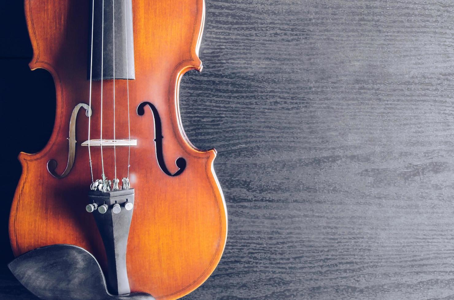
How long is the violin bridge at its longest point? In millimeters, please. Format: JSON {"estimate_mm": 50}
